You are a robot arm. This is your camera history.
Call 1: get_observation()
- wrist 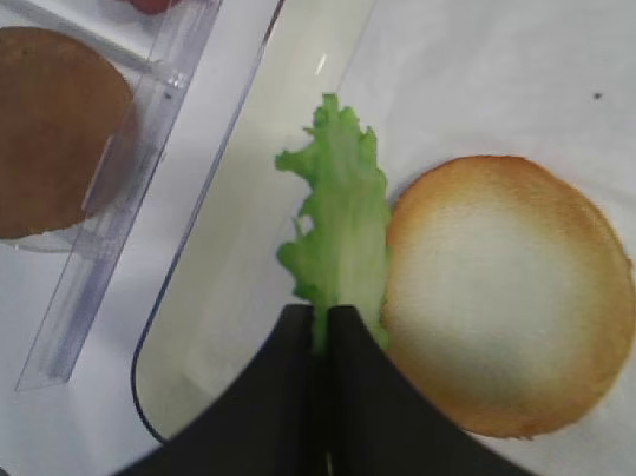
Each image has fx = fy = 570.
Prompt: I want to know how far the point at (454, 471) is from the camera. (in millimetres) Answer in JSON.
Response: {"answer_mm": 62}

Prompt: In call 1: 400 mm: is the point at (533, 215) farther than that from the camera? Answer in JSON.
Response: {"answer": false}

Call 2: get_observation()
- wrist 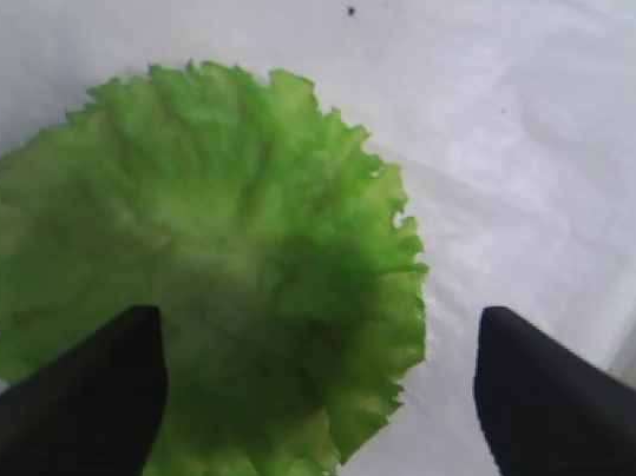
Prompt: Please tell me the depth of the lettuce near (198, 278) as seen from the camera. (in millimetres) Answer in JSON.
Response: {"answer_mm": 149}

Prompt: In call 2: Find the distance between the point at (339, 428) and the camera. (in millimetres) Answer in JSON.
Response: {"answer_mm": 148}

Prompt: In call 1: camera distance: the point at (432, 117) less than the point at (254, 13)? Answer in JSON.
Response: {"answer": true}

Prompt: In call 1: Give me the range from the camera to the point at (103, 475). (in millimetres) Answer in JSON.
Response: {"answer_mm": 304}

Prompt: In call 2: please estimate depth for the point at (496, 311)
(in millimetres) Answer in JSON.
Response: {"answer_mm": 117}

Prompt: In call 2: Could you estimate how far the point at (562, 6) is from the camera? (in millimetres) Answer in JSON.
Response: {"answer_mm": 151}

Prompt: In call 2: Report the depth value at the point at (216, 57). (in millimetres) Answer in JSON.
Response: {"answer_mm": 156}

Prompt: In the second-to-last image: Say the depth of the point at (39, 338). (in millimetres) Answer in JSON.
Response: {"answer_mm": 326}

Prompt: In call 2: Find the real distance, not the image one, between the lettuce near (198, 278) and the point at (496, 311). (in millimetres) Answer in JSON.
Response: {"answer_mm": 74}

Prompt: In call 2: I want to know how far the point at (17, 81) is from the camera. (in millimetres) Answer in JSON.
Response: {"answer_mm": 160}

